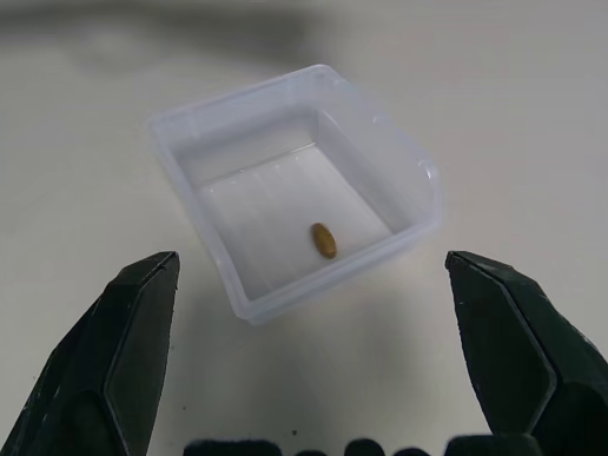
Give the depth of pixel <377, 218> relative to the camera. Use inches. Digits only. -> 9.4
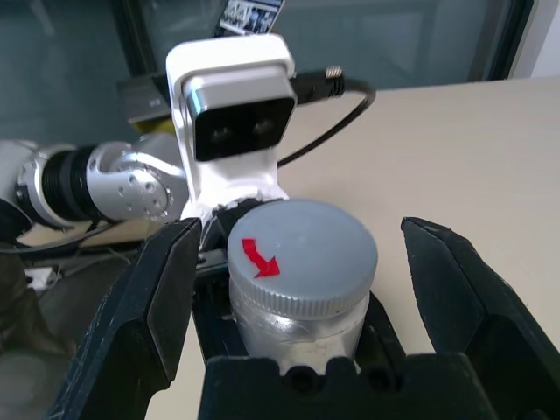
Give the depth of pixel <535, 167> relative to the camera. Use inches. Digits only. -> 17.3
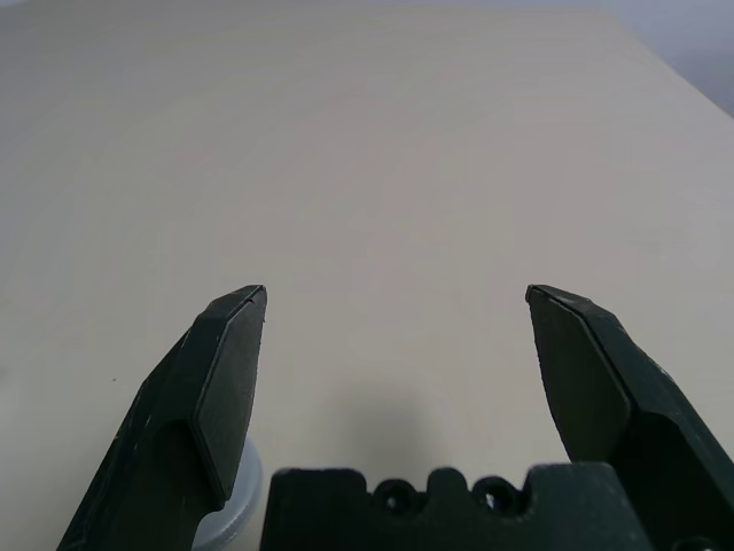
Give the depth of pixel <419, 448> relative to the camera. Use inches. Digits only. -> 6.6
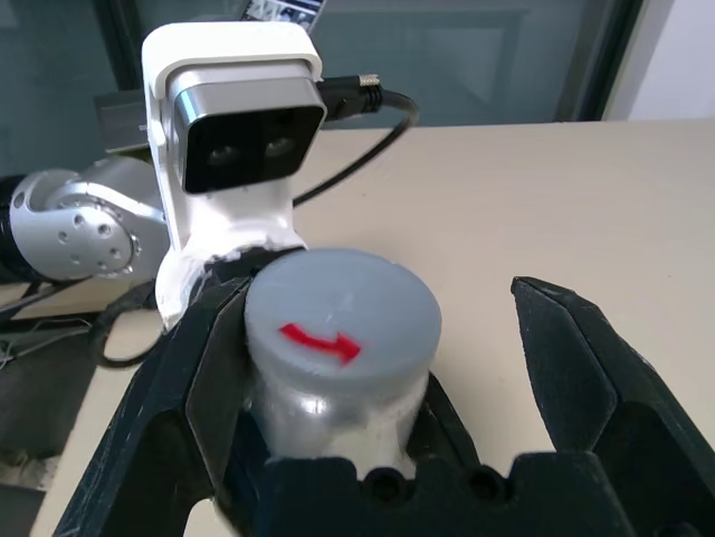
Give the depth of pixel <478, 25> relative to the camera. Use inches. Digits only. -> 41.8
